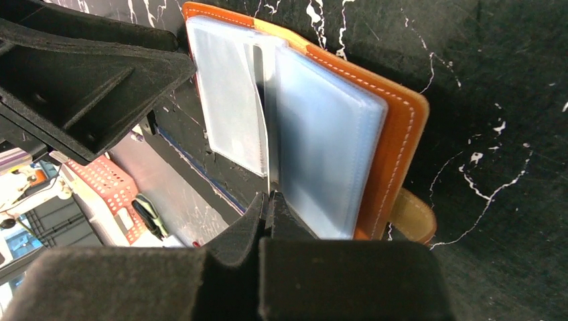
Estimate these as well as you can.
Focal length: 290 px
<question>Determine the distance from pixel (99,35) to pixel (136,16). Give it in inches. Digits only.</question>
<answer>2.7</answer>
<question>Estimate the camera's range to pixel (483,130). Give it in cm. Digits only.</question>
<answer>9.6</answer>
